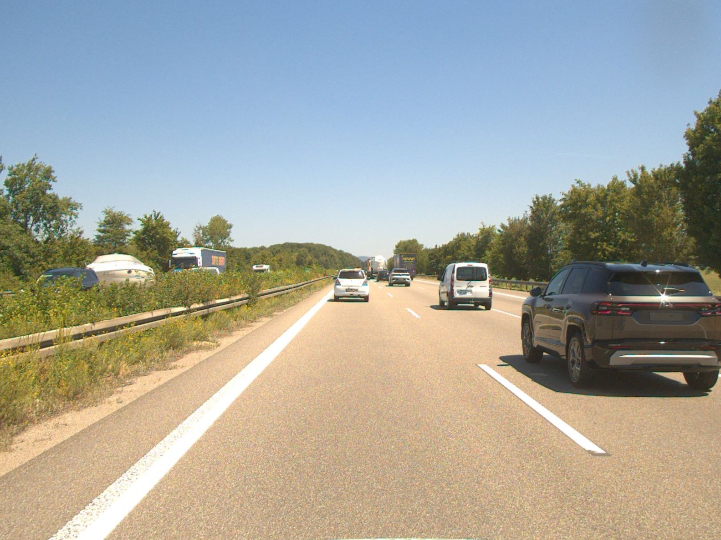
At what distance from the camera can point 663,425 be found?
7324mm

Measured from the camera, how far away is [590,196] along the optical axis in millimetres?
55055

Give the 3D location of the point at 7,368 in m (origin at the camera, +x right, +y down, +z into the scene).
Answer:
(-3.31, 0.88, 6.99)

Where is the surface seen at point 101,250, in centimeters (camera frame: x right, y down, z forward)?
(-2715, -196, 7764)

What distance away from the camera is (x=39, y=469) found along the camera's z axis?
5.66m

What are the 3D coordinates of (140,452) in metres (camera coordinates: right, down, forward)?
(-1.83, 1.45, 6.15)

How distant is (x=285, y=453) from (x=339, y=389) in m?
3.27

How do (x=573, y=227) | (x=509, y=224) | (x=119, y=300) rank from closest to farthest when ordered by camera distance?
(x=119, y=300) < (x=573, y=227) < (x=509, y=224)

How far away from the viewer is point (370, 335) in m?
17.2

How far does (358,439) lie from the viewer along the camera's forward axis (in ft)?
21.7

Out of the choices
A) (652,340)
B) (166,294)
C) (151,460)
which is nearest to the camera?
(151,460)

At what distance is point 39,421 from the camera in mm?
7326

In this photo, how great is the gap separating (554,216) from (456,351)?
2202 inches

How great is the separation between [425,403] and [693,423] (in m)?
2.86

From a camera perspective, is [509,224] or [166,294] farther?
[509,224]

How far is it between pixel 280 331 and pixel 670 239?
106 feet

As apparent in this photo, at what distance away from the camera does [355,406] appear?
836 cm

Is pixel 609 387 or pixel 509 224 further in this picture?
pixel 509 224

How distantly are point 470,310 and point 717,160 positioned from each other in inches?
643

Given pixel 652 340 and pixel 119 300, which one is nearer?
pixel 652 340

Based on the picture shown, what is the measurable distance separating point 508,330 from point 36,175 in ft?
182

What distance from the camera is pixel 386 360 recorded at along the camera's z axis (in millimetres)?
12484

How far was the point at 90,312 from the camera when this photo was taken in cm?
1051
